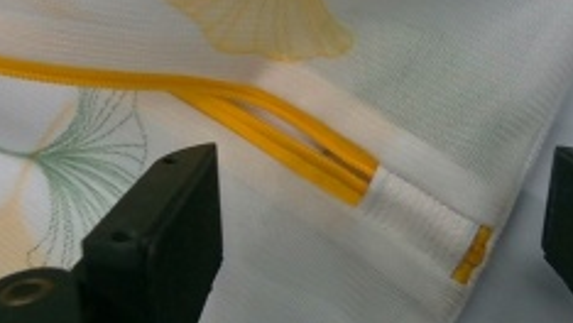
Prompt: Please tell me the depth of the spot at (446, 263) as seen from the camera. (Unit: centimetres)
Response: Approximately 9.7 cm

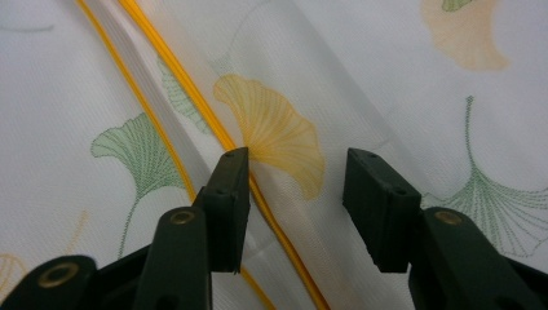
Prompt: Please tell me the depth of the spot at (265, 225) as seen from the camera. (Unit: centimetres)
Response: Approximately 10.5 cm

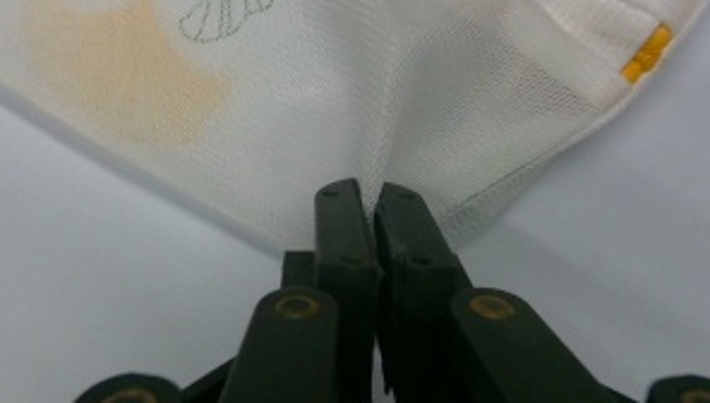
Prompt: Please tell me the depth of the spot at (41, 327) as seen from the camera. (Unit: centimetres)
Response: Approximately 12.2 cm

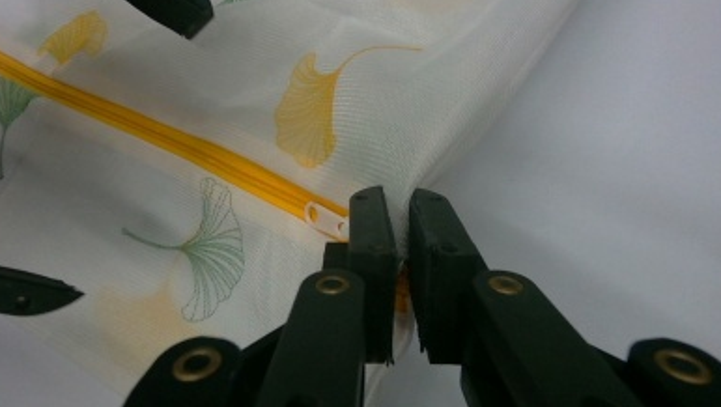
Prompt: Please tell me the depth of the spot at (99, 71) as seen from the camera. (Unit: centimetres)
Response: Approximately 18.9 cm

